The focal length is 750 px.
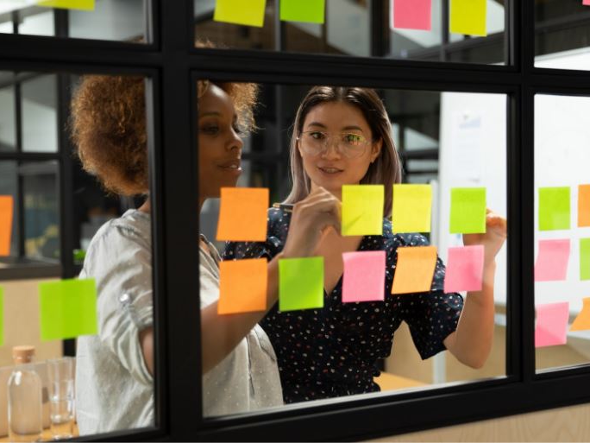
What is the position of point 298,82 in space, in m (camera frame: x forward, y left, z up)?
(1.18, 0.00, 0.22)

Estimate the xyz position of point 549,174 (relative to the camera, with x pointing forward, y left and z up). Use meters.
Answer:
(3.27, -1.11, 0.20)

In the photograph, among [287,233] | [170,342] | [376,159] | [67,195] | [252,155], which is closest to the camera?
[170,342]

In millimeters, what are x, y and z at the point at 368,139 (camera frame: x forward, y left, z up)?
(1680, -165, 184)

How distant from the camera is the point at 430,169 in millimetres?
4406

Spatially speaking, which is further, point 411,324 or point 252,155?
point 252,155

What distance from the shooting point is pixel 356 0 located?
4.92 m

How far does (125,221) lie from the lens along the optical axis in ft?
4.01

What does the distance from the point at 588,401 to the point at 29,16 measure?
13.3ft

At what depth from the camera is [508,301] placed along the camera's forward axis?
1410 mm

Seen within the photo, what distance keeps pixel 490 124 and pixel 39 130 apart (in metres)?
5.30

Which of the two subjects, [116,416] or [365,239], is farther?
[365,239]

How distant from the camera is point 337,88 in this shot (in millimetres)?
1640

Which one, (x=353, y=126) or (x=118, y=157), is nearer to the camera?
(x=118, y=157)

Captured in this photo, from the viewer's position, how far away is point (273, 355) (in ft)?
5.02

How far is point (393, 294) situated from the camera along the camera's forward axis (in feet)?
5.48

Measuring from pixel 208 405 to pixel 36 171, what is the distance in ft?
11.0

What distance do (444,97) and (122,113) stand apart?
111 inches

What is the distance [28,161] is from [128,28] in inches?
79.3

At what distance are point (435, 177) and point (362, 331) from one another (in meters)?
2.86

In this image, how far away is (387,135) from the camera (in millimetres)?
1713

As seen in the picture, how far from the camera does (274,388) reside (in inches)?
57.9

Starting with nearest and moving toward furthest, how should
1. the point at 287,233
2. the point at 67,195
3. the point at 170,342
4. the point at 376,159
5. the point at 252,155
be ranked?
1. the point at 170,342
2. the point at 287,233
3. the point at 376,159
4. the point at 67,195
5. the point at 252,155
